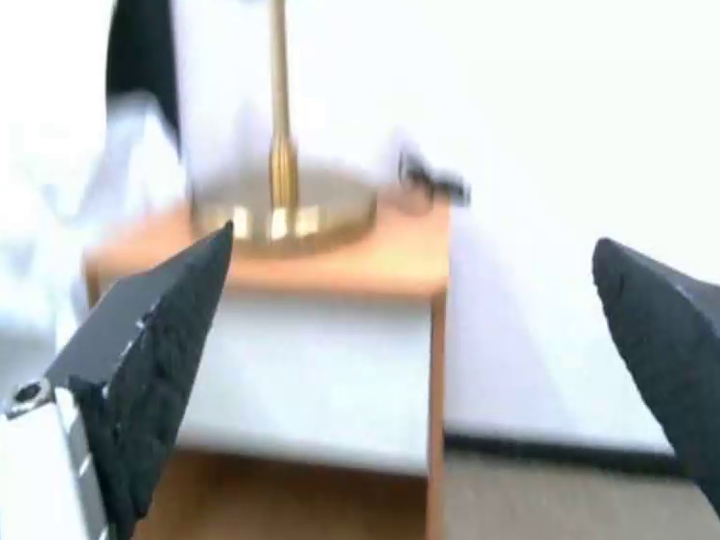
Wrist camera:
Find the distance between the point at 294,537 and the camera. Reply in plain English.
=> Along the camera's viewing axis, the point at 294,537 is 71.0 cm out.
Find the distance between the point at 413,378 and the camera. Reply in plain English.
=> Along the camera's viewing axis, the point at 413,378 is 47.3 cm out.
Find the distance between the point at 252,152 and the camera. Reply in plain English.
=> Along the camera's viewing axis, the point at 252,152 is 87.0 cm out.
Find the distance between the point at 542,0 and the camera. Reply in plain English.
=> Along the camera's viewing axis, the point at 542,0 is 71.7 cm out.
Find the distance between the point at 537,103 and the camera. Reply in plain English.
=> Along the camera's viewing axis, the point at 537,103 is 75.6 cm out.
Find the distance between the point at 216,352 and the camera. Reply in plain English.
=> Along the camera's viewing axis, the point at 216,352 is 50.5 cm out.
